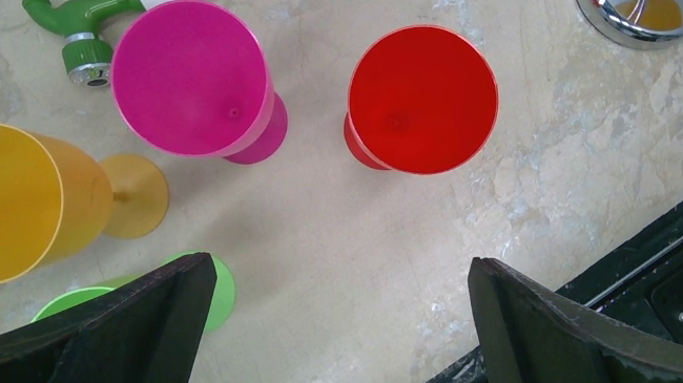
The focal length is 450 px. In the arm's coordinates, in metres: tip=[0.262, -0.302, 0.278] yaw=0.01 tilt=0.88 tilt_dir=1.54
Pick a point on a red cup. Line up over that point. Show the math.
Red cup: at (423, 100)
Spot straight below the gripper: (336, 226)
Gap right in the image ~ 0.061 m
Gap up in the image ~ 0.094 m
Image right, in the arm's axes = (cos(yaw), sin(yaw)) = (cos(0.01), sin(0.01)) = (1.000, 0.010)
Image up, in the arm's axes = (-sin(yaw), cos(yaw)) = (-0.010, 1.000)
Move = gap right * image right + gap up * image up = 0.061 * (1.000, 0.010) + 0.094 * (-0.010, 1.000) = (0.060, 0.095) m
Target = tip + move = (0.262, -0.302) + (0.060, 0.095) = (0.322, -0.207) m
Distance to move = sqrt(0.060**2 + 0.095**2) = 0.112 m
Lined up before moving (within 0.02 m)? 0.112 >= 0.02, so no
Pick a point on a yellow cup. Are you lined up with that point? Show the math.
Yellow cup: at (18, 199)
Spot straight below the gripper: (336, 226)
Gap right in the image ~ -0.212 m
Gap up in the image ~ 0.021 m
Image right, in the arm's axes = (cos(yaw), sin(yaw)) = (cos(0.01), sin(0.01)) = (1.000, 0.010)
Image up, in the arm's axes = (-sin(yaw), cos(yaw)) = (-0.010, 1.000)
Move = gap right * image right + gap up * image up = -0.212 * (1.000, 0.010) + 0.021 * (-0.010, 1.000) = (-0.212, 0.019) m
Target = tip + move = (0.262, -0.302) + (-0.212, 0.019) = (0.050, -0.283) m
Distance to move = sqrt((-0.212)**2 + 0.019**2) = 0.213 m
Lined up (within 0.02 m)? 0.213 >= 0.02, so no
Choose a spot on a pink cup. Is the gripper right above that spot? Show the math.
Pink cup: at (198, 100)
Spot straight below the gripper: (336, 226)
Gap right in the image ~ -0.099 m
Gap up in the image ~ 0.093 m
Image right, in the arm's axes = (cos(yaw), sin(yaw)) = (cos(0.01), sin(0.01)) = (1.000, 0.010)
Image up, in the arm's axes = (-sin(yaw), cos(yaw)) = (-0.010, 1.000)
Move = gap right * image right + gap up * image up = -0.099 * (1.000, 0.010) + 0.093 * (-0.010, 1.000) = (-0.100, 0.092) m
Target = tip + move = (0.262, -0.302) + (-0.100, 0.092) = (0.162, -0.210) m
Distance to move = sqrt((-0.100)**2 + 0.092**2) = 0.136 m
Lined up (within 0.02 m)? 0.136 >= 0.02, so no
